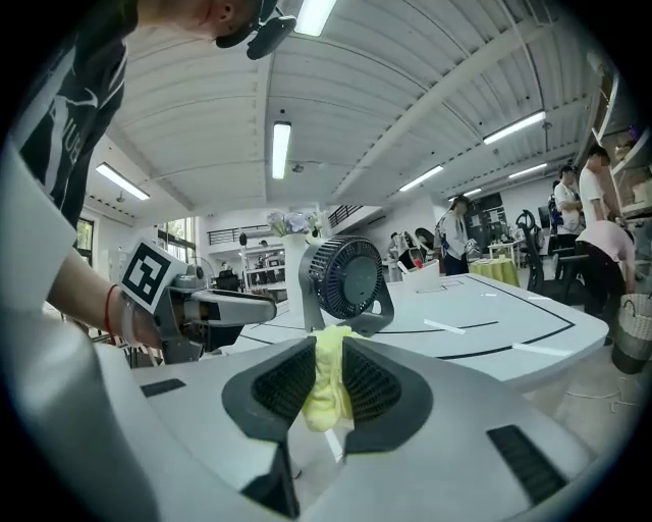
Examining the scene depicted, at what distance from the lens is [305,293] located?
0.247 metres

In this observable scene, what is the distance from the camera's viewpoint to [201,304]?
137 mm

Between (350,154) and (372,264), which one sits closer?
(372,264)

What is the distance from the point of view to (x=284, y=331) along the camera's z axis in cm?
32.8

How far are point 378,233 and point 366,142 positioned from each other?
10.564ft

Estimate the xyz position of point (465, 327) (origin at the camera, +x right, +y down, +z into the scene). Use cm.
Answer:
(22.3, 10.8, 19.3)

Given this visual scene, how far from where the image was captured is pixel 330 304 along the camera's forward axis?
0.745 feet

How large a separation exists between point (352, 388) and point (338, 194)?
4248mm

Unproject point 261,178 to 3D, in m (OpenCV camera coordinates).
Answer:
(-1.331, -1.627, 2.639)

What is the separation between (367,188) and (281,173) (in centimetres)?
243.9

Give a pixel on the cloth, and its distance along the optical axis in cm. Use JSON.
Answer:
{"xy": [326, 376], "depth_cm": 9.7}

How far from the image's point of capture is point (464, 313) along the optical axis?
240mm

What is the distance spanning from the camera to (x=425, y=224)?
4.189m

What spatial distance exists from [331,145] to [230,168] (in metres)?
1.807

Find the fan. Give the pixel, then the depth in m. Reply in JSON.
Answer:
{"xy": [345, 282], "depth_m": 0.237}

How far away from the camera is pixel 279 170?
221.5 cm

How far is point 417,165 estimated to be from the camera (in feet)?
9.629

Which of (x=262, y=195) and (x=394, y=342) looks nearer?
(x=394, y=342)

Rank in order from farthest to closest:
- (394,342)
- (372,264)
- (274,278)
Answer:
(274,278)
(372,264)
(394,342)
